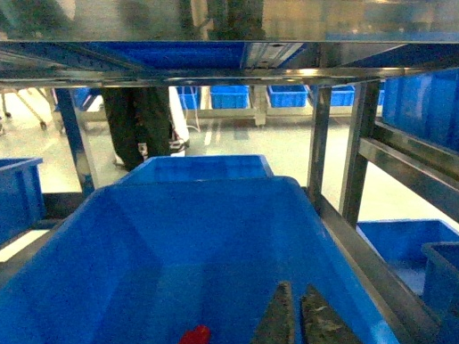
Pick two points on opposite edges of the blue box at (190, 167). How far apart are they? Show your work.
Actual size ≈ 34.9 cm
Endpoints: (132, 171), (267, 164)
Size in pixels = √((267 - 132)² + (171 - 164)²) = 135 px
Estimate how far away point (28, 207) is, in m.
1.026
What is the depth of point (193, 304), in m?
0.580
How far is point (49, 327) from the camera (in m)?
0.383
